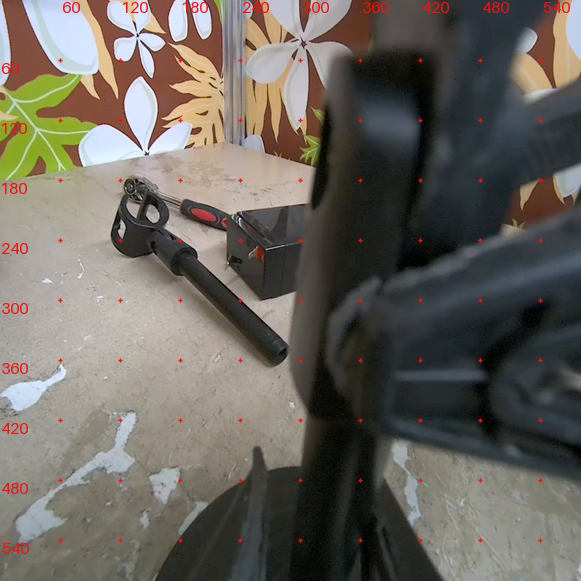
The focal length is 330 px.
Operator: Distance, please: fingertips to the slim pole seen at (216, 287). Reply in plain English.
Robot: The slim pole seen at (216, 287) is 18 cm away.
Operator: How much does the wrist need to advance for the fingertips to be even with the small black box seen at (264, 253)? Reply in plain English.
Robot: Estimated 18 cm.
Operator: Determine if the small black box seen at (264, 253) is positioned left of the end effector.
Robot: yes
